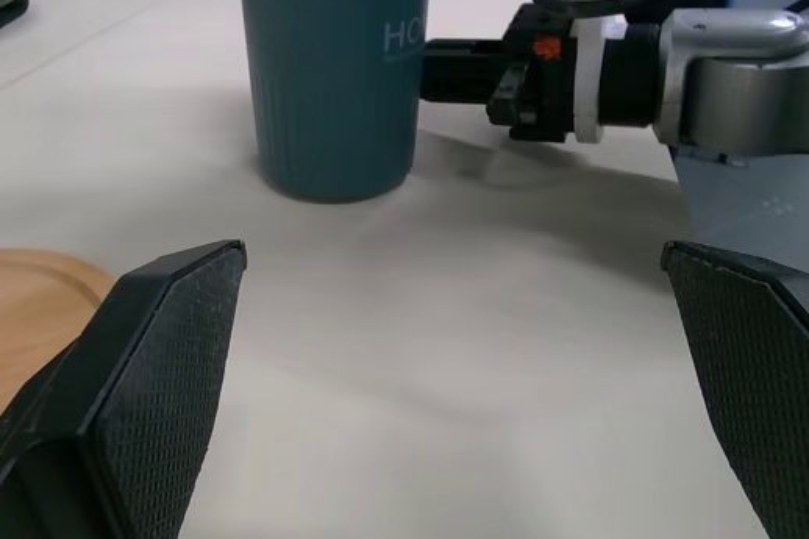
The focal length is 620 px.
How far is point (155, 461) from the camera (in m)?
0.07
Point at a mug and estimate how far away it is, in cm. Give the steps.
Position in the image: (336, 60)
Edges: (250, 71), (422, 71)
Size in the image = 422 - 250 = 172 px
Physical size ≈ 7.3 cm
Depth = focal length × physical size / size in the image = 620 × 7.3 / 172 = 26.3 cm
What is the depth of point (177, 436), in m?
0.07
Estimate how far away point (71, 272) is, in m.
0.22
